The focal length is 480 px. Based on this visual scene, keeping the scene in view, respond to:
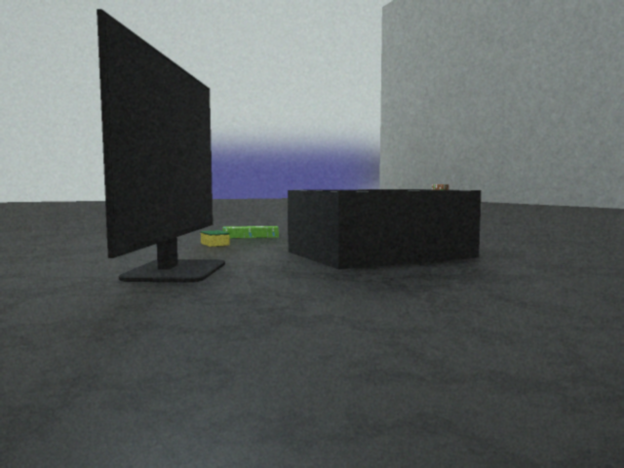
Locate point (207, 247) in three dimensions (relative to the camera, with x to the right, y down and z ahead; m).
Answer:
(-0.310, 0.039, 1.435)

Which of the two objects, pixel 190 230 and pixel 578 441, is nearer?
pixel 578 441

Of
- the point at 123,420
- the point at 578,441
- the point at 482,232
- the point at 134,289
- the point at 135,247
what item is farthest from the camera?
the point at 482,232

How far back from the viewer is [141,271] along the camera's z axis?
0.98 m

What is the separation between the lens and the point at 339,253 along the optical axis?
1.06 m

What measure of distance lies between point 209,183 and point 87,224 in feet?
3.98

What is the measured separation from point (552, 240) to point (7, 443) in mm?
1607

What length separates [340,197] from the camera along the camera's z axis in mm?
1045

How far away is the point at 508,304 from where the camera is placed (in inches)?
29.63

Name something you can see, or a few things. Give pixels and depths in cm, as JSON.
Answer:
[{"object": "monitor", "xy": [153, 154], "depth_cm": 89.3}, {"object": "sponge", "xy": [214, 238], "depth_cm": 144.2}, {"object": "box", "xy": [253, 231], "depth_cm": 167.1}]

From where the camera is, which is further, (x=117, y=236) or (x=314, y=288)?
(x=314, y=288)

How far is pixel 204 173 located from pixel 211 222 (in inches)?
5.63

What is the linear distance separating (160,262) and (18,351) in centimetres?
46.7

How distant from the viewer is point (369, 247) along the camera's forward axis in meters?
1.09

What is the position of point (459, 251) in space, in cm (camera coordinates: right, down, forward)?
(36.5, 4.2, 119.6)

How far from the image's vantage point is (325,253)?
111.7 centimetres

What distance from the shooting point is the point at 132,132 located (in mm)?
800

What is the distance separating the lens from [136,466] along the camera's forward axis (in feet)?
1.06
